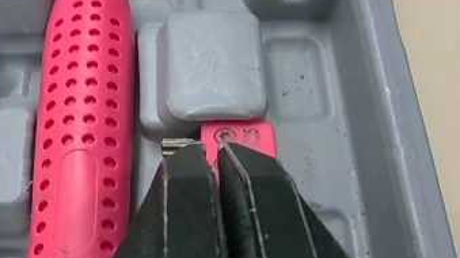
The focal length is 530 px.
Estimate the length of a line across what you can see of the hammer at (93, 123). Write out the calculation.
Physical size ≈ 2.2 cm
Edges: (36, 117), (135, 128)
Apparent size = √((135 − 36)² + (128 − 117)²) = 100 px
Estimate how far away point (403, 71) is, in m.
0.116
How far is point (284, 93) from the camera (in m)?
0.129
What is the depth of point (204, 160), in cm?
9.8
